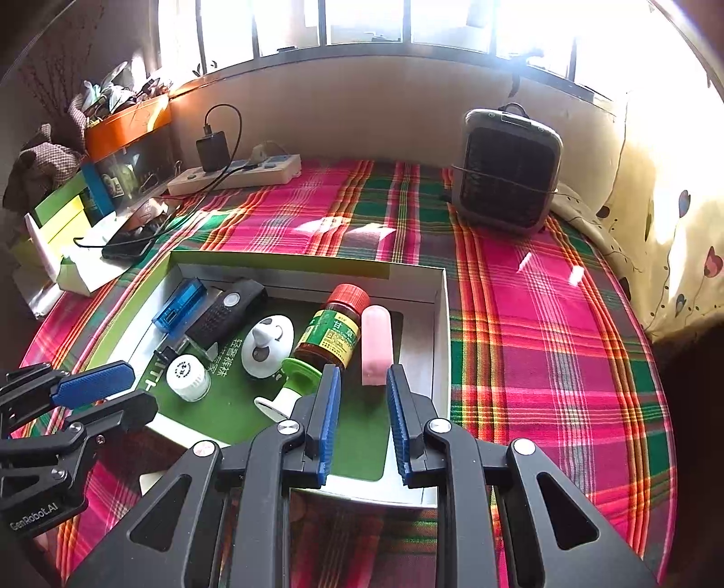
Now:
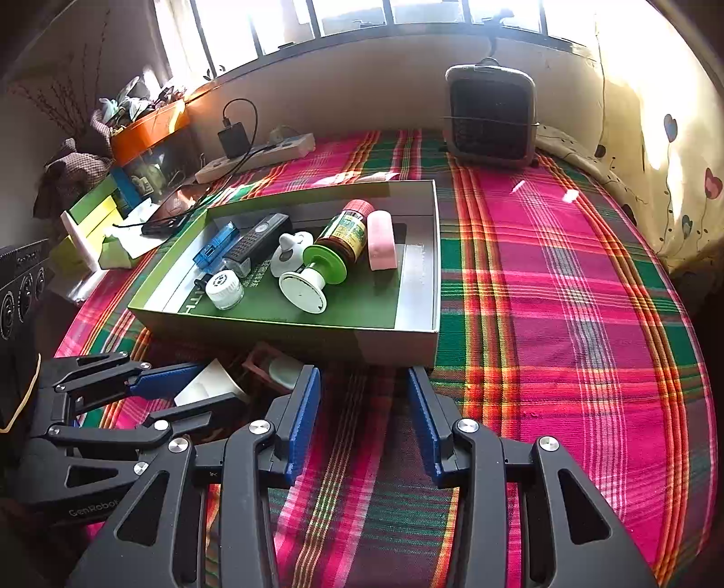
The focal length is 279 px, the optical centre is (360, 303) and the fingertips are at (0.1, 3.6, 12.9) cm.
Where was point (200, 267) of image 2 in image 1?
[160, 329]
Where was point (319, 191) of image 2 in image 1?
[302, 257]
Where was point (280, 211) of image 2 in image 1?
[254, 276]
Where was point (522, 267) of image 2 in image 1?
[524, 383]
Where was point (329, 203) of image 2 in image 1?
[313, 275]
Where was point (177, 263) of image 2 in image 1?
[136, 319]
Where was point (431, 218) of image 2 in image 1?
[433, 308]
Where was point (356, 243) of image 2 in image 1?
[347, 353]
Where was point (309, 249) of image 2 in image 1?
[289, 363]
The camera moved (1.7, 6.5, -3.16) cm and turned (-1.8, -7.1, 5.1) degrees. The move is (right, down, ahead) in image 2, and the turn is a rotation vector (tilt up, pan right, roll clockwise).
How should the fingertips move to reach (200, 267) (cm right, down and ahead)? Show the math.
Same point in image 1: (160, 329)
Lens distortion: too large to triangulate
Estimated depth ≈ 23.8 cm
Right of the camera ≈ -15.5 cm
Down from the camera ≈ -3.5 cm
Offset = (right, down, depth) − fingertips = (-15.5, -3.5, 23.8) − (0.1, 3.6, 12.9) = (-15.6, -7.1, 10.9) cm
Would closing now pinch that exact spot? no
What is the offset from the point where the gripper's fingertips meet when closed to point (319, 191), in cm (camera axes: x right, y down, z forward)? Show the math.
Same point in image 1: (302, 257)
Lens distortion: too large to triangulate
Estimated depth ≈ 23.3 cm
Right of the camera ≈ -3.6 cm
Down from the camera ≈ -10.0 cm
Offset = (right, down, depth) − fingertips = (-3.6, -10.0, 23.3) − (0.1, 3.6, 12.9) = (-3.7, -13.6, 10.4) cm
Would closing now pinch that exact spot? no
